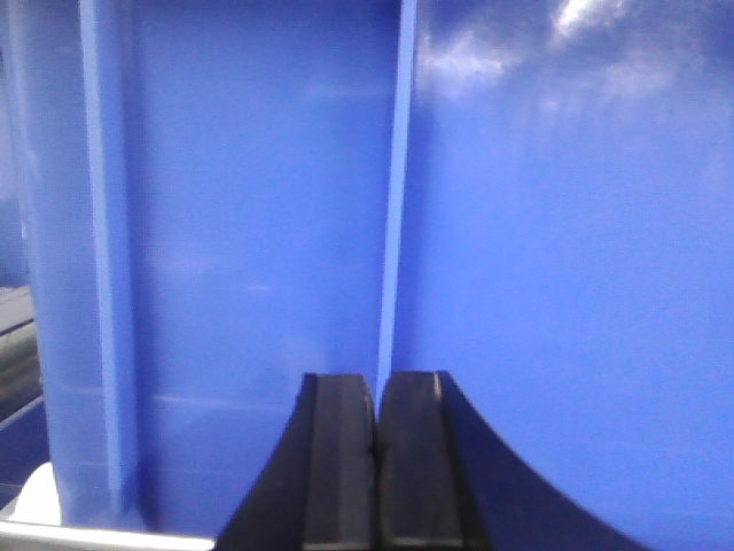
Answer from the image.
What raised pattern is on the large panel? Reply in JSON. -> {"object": "large panel", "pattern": "vertical ribs"}
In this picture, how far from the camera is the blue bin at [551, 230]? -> Around 14.0 cm.
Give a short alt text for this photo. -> Dark gripper in front of a blue ribbed surface
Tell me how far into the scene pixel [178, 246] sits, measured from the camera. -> About 14.4 cm from the camera.
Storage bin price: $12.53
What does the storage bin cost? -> The storage bin costs $12.53.
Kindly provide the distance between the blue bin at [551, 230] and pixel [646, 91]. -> Around 3.7 cm.
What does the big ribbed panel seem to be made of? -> It seems to be made of smooth, shiny plastic.
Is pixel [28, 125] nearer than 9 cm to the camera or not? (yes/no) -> No.
